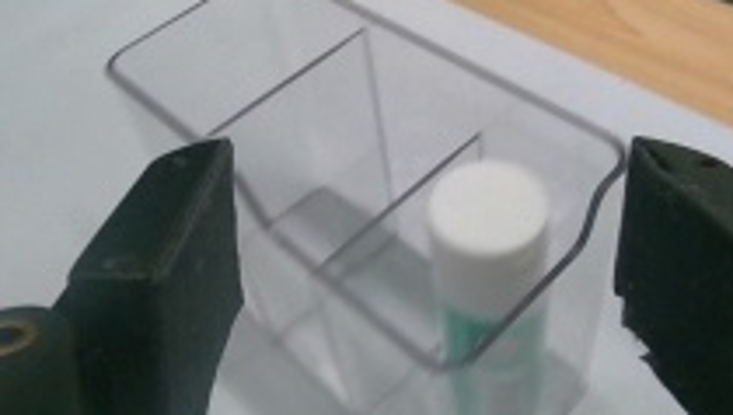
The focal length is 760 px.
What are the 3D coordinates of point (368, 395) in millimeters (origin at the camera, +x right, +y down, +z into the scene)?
(0, 49, 203)

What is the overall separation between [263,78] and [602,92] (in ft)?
0.502

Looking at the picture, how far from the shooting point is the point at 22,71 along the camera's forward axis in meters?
0.379

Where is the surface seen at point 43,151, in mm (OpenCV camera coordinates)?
(-145, -25, 339)

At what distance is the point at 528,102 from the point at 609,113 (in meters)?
0.153

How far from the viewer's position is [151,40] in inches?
8.21

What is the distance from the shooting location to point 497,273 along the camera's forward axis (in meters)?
0.153

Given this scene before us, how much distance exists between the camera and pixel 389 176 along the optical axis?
0.241m

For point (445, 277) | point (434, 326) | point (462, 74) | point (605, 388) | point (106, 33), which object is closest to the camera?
point (445, 277)

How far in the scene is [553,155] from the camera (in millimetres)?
171

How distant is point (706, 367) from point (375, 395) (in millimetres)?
120

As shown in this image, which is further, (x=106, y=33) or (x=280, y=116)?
(x=106, y=33)

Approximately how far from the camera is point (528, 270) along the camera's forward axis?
0.154 metres

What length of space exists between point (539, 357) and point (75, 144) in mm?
242

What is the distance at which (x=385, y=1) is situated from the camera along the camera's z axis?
14.97 inches

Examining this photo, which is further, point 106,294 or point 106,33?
point 106,33

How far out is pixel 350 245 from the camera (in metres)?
0.271
